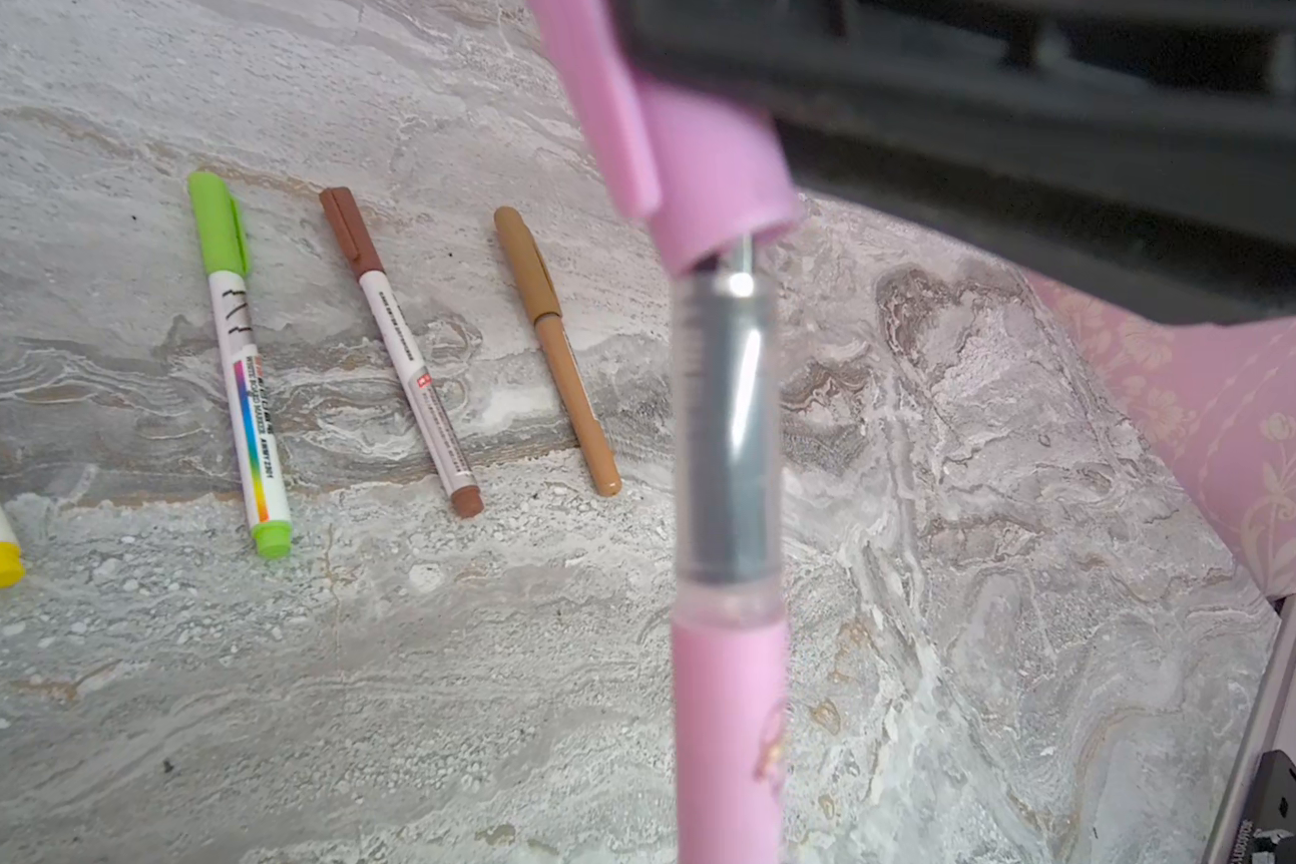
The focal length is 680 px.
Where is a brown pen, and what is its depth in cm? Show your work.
Position in the image: (523, 257)
Endpoints: (505, 206), (611, 496)
Size in the image = sqrt((611 - 505)**2 + (496 - 206)**2) = 309 px
Physical size ~ 13.9 cm
Depth = focal length * physical size / size in the image = 680 * 13.9 / 309 = 30.6 cm
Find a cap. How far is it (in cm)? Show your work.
Position in the image: (343, 214)
Endpoints: (331, 187), (368, 272)
Size in the image = sqrt((368 - 331)**2 + (272 - 187)**2) = 93 px
Physical size ~ 3.8 cm
Depth = focal length * physical size / size in the image = 680 * 3.8 / 93 = 27.8 cm
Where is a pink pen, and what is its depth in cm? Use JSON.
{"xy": [691, 156], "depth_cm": 5.4}
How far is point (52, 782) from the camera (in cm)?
16.6
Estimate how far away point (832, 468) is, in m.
0.362
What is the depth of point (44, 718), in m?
0.170
